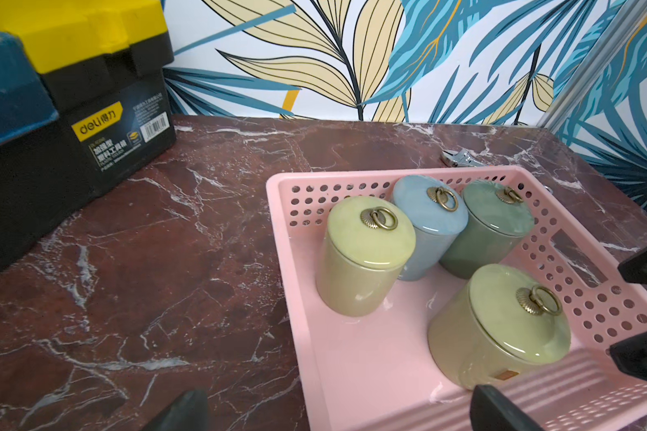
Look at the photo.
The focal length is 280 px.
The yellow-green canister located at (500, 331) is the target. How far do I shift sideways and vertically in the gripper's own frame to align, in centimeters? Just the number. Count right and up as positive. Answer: 11.7, -5.8
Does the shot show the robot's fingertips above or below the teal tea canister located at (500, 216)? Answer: Below.
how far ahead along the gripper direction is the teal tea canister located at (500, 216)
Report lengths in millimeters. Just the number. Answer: 201
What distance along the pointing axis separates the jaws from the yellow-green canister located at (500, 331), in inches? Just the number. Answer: 3.5
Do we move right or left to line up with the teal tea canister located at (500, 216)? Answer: right
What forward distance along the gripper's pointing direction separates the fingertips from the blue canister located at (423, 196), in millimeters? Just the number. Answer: 199
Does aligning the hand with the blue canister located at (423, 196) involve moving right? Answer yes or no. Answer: Yes.
